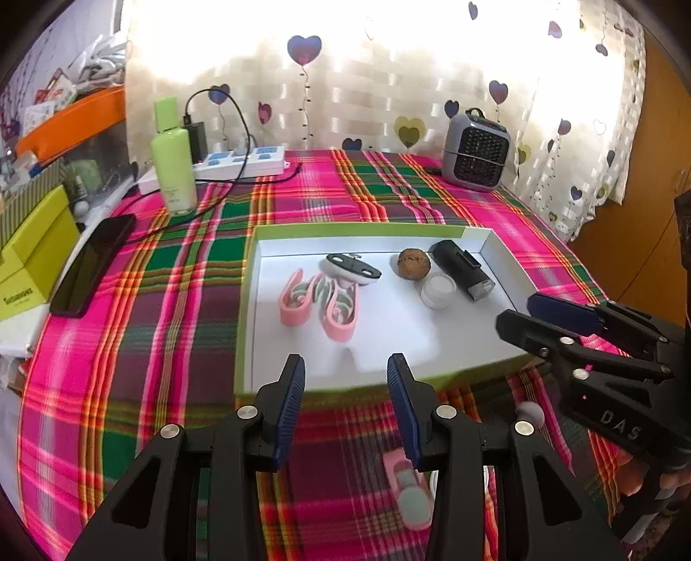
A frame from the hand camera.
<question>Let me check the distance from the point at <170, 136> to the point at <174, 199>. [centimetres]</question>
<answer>8.0</answer>
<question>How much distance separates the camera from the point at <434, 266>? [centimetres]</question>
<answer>24.9</answer>
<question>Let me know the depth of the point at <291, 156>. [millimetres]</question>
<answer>427</answer>
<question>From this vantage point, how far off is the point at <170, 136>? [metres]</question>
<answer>0.210</answer>
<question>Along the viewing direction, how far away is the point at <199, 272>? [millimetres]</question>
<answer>218</answer>
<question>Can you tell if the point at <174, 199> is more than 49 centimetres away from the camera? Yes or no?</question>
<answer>No</answer>
